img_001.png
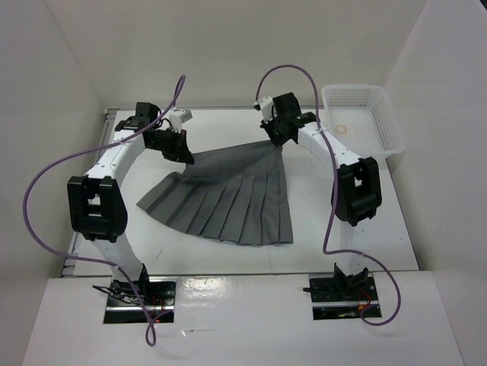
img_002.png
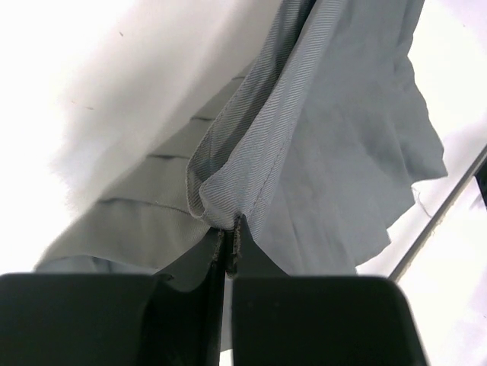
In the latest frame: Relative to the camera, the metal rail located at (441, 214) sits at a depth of 18.2 in.
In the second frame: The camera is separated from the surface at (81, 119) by 9.3 in.
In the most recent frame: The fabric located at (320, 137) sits 13.3 in from the camera.
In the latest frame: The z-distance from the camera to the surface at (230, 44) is 10.9 in.
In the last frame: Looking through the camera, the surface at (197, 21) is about 10.4 in away.
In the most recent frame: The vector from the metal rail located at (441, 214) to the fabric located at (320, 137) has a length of 10.8 in.
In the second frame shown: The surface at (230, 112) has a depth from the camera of 6.6 in.
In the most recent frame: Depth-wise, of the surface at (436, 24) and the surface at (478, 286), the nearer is the surface at (436, 24).
